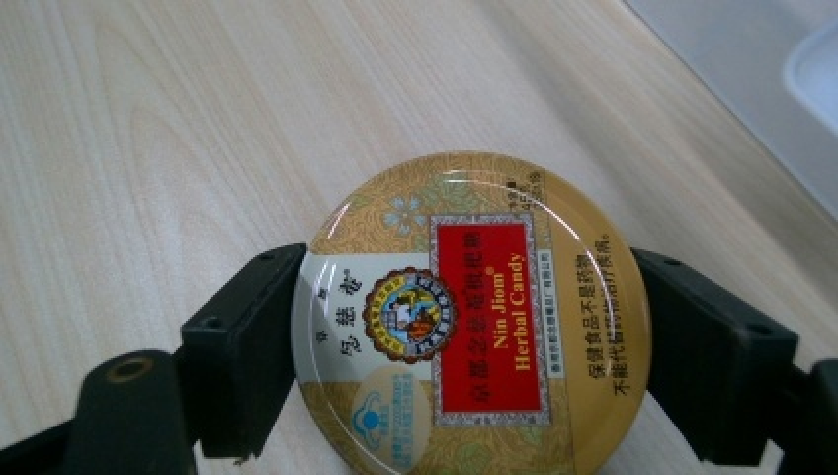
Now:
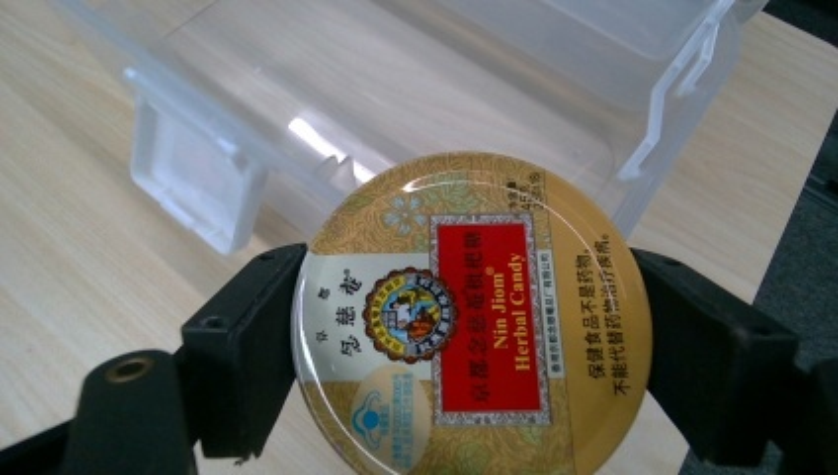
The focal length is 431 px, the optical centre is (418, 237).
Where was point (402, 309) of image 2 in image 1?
moved
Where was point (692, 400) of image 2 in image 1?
on the gripper
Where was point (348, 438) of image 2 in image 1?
moved
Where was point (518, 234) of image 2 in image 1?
moved
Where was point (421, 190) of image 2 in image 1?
moved
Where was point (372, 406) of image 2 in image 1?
moved
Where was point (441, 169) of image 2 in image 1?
moved
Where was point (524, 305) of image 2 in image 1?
moved
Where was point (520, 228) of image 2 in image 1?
moved
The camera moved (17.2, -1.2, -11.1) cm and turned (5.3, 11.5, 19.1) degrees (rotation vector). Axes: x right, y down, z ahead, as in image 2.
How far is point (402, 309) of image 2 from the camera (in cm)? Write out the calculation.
Same point in image 1: it moved, so can't triangulate
Estimated depth ≈ 7.8 cm
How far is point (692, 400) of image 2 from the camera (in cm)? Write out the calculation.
Same point in image 1: it moves with the camera, so can't triangulate
Estimated depth ≈ 7.2 cm
